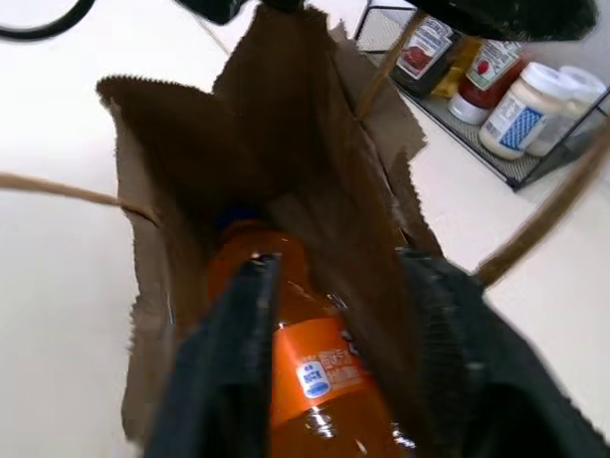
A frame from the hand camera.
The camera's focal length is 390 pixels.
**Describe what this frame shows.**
A wrist or gripper camera looks down into an open brown paper bag holding a large orange bottle on a white surface, with a mesh rack of jars and bottles at the upper right.

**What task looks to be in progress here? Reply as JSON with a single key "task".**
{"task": "taking a bottle out of a paper bag or putting it in"}

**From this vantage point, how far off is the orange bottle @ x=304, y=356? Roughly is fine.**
171 mm.

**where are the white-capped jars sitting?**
in the black mesh rack

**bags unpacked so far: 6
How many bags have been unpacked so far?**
6 bags have been unpacked so far.

